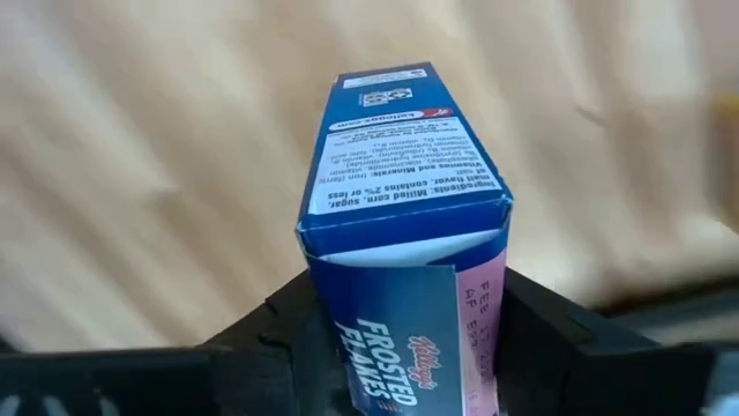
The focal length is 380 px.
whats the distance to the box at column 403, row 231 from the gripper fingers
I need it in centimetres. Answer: About 5.2 cm
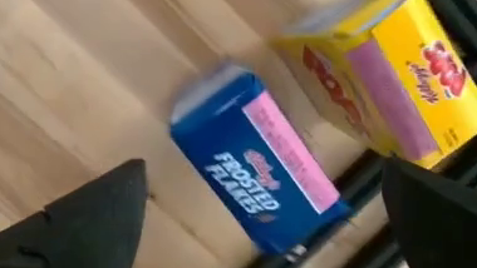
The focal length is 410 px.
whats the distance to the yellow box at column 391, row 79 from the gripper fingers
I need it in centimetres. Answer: About 7.5 cm
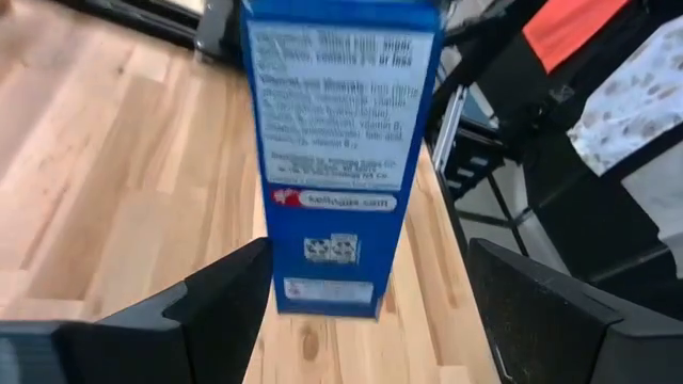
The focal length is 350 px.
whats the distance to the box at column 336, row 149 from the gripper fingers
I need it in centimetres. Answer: About 3.7 cm
